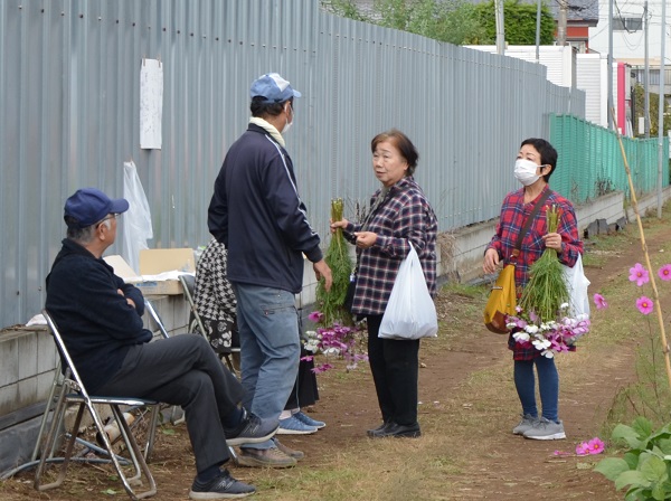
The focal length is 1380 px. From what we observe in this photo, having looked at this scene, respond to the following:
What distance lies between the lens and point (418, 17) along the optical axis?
2245cm

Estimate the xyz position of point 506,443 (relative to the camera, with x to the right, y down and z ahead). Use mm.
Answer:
(1046, 1183, 8438)

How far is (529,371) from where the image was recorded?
28.0 feet

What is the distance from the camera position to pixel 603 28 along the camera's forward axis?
2719 inches

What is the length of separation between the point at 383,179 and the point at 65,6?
211 centimetres

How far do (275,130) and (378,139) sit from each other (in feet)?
3.34

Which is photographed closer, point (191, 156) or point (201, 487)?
point (201, 487)

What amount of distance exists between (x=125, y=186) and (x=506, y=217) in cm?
243

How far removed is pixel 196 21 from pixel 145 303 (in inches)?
126

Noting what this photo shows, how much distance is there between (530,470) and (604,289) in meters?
10.1

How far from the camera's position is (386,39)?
14609mm

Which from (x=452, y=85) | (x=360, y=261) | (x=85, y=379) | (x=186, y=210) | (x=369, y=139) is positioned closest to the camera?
(x=85, y=379)

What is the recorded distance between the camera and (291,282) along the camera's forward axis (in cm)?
733

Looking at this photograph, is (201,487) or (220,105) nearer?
(201,487)

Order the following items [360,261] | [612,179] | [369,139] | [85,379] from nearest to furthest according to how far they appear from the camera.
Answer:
[85,379] → [360,261] → [369,139] → [612,179]

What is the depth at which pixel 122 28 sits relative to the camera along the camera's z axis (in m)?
8.75

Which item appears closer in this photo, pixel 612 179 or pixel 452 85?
pixel 452 85

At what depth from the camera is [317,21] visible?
41.0 ft

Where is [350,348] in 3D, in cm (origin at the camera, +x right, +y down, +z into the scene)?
(9, 61, 862)

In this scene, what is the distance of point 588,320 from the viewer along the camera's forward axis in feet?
27.6

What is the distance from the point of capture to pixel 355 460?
7742 mm

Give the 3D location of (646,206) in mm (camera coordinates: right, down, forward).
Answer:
(8019, -1137, 35438)

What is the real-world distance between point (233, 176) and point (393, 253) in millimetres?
1218
